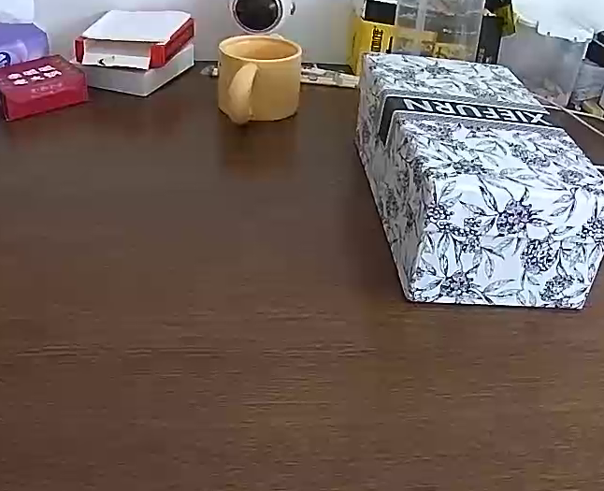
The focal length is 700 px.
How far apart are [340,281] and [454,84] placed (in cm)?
22.7

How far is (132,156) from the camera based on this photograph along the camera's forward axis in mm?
656

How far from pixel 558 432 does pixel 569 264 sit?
13.6cm

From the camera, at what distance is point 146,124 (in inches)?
28.03

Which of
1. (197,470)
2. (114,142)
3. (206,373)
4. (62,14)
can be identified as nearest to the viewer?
(197,470)

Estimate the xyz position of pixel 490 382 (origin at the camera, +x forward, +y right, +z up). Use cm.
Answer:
(44.8, 12.6, -8.7)

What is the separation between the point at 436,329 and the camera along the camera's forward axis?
485 millimetres

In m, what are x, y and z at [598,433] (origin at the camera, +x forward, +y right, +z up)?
(0.418, 0.196, -0.115)

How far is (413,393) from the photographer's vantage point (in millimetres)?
432

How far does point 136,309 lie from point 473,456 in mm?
245

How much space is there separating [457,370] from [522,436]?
6.5 cm

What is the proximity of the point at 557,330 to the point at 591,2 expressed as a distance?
61.7cm

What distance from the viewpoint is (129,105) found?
753 mm

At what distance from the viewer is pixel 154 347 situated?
44.6 centimetres

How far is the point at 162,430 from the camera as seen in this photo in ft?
1.279

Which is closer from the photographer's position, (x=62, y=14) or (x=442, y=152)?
(x=442, y=152)

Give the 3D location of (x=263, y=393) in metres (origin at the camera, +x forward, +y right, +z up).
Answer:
(0.420, -0.023, -0.089)

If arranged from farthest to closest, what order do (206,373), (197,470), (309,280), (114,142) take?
(114,142) → (309,280) → (206,373) → (197,470)

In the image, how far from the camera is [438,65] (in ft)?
2.145

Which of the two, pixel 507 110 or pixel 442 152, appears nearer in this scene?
pixel 442 152

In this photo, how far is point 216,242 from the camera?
0.547 metres

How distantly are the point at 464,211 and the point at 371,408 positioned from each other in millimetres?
145

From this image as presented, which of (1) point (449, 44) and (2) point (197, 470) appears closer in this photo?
(2) point (197, 470)
